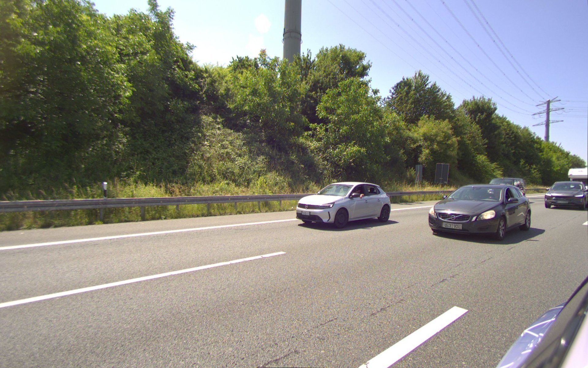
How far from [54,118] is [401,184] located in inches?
1044

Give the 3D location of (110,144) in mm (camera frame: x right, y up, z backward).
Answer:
(-9248, 1784, -15621)

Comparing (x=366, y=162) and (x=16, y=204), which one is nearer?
(x=16, y=204)

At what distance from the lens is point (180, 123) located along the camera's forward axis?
1975cm

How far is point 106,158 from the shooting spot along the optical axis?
14734 millimetres

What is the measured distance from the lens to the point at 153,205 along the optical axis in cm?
1163

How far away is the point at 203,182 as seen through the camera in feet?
55.0

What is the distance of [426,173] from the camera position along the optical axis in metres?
35.6

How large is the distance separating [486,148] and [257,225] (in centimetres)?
6303

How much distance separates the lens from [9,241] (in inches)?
280

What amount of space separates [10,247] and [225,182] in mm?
10541

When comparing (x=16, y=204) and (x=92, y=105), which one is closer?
(x=16, y=204)

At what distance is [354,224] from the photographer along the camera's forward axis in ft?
34.2

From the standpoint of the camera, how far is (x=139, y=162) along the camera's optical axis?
1544cm

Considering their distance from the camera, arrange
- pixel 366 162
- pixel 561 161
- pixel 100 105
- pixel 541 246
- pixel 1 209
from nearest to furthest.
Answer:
pixel 541 246
pixel 1 209
pixel 100 105
pixel 366 162
pixel 561 161

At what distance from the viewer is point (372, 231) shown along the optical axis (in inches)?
353

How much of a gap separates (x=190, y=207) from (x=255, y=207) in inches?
125

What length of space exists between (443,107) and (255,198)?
3874cm

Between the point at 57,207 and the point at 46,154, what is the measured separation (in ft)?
20.1

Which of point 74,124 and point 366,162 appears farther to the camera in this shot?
point 366,162

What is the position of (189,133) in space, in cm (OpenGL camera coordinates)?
(-640, 288, -1932)

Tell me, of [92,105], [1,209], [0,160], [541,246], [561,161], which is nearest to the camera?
[541,246]

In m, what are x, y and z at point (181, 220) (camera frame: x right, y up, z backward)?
(-4.02, -1.40, -11.22)
